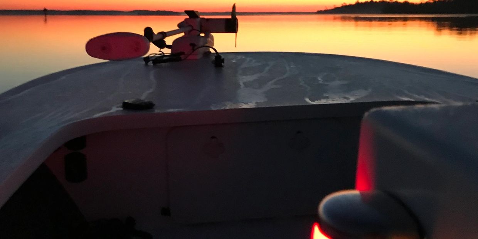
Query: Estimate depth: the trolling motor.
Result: 273 cm
